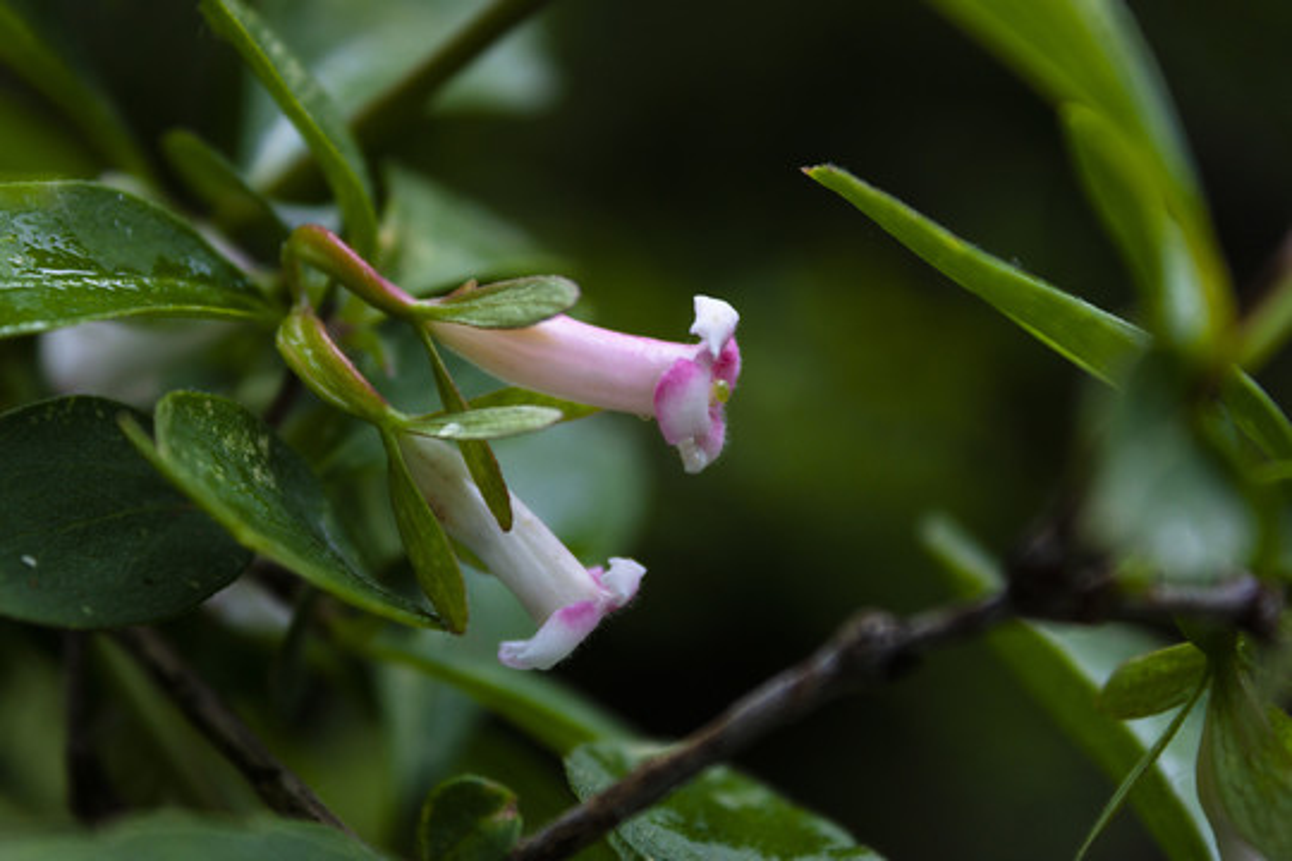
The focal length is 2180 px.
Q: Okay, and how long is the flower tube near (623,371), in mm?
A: Around 21 mm, longest side.
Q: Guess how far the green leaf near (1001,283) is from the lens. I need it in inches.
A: It's 5.5 in away.
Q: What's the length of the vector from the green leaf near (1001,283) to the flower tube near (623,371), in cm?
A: About 2.7 cm apart.
